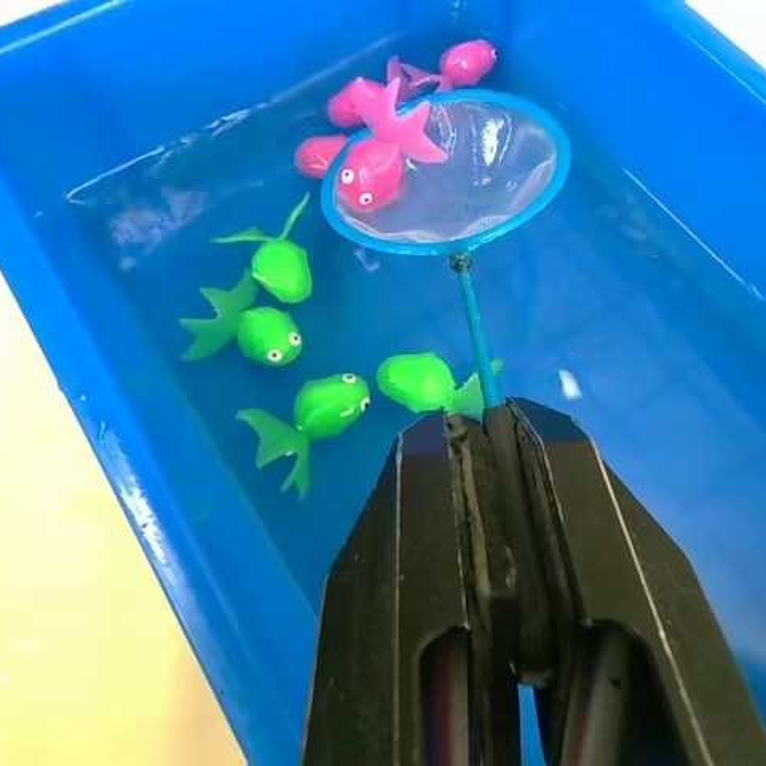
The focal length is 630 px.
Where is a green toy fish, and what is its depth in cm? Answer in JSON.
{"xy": [267, 334], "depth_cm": 19.4}
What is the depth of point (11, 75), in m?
0.176
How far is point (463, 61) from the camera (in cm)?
23.3
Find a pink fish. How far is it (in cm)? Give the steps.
Location: (372, 168)
Endpoints: (361, 142), (447, 156)
Size in the image = √((447 − 361)² + (156 − 142)²) = 87 px
Actual size ≈ 2.7 cm
Depth = focal length × actual size / size in the image = 630 × 2.7 / 87 = 19.6 cm
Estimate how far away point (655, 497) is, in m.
0.185
